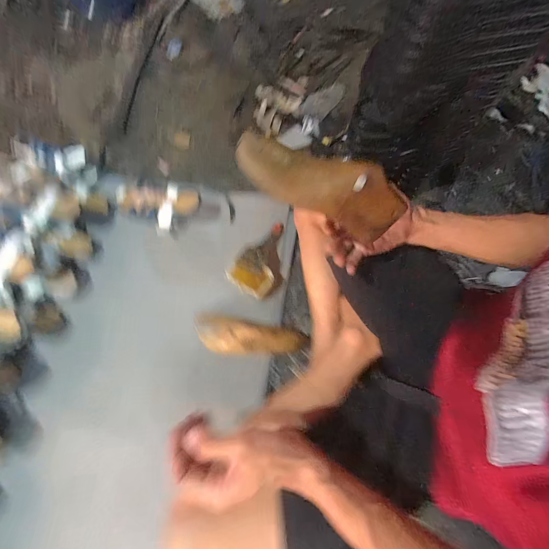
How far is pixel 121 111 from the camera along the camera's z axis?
1008 millimetres

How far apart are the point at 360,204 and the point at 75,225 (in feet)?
2.250

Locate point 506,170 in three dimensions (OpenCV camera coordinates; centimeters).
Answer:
(60.8, -27.4, 74.2)

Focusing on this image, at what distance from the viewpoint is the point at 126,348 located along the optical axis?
70.0 cm

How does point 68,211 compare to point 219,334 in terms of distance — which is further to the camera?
point 68,211

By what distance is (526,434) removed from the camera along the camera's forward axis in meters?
0.215

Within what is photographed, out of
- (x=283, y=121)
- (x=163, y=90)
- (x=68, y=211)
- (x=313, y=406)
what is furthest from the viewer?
(x=163, y=90)

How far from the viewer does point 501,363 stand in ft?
0.899

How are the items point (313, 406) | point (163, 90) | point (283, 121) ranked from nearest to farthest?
point (313, 406) → point (283, 121) → point (163, 90)

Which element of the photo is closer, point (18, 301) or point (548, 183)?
point (18, 301)

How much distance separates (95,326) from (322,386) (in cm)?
55.1

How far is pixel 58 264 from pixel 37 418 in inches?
12.69

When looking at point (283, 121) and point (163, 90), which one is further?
point (163, 90)

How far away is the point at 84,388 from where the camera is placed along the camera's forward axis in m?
0.619

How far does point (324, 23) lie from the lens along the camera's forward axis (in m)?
0.960

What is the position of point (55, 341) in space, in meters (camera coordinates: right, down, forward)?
(-0.480, 0.146, 0.619)

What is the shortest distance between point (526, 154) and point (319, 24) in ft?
2.514

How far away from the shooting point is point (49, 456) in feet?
1.792

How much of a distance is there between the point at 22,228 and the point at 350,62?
1034 millimetres

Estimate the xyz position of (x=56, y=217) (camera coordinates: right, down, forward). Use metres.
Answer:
(-0.510, -0.133, 0.662)

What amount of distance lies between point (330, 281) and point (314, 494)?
0.369 meters

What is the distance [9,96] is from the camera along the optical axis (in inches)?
35.08

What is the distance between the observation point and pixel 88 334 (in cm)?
66.4
